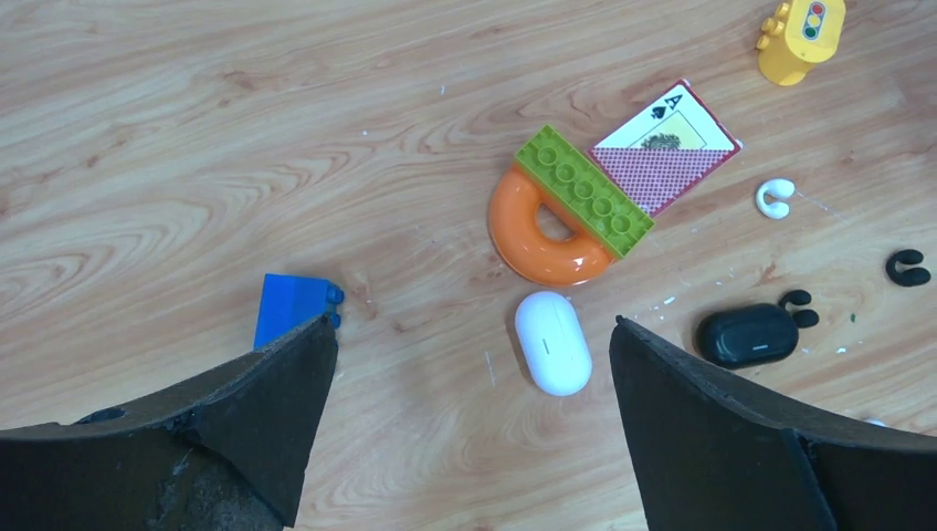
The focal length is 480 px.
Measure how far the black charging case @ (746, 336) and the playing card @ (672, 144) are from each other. 13.6 cm
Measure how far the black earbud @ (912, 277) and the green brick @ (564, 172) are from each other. 25.6 cm
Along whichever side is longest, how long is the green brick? 9.4 cm
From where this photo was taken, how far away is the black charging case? 30.2 cm
